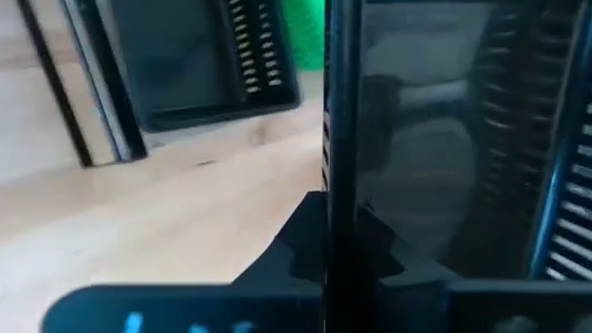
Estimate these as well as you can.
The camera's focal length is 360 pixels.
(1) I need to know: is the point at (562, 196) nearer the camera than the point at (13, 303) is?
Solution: yes
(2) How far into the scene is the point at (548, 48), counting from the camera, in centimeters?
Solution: 18.9 cm
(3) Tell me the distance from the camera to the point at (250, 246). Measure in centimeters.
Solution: 46.6 cm
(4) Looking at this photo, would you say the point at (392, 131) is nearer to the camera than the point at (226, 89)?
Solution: yes
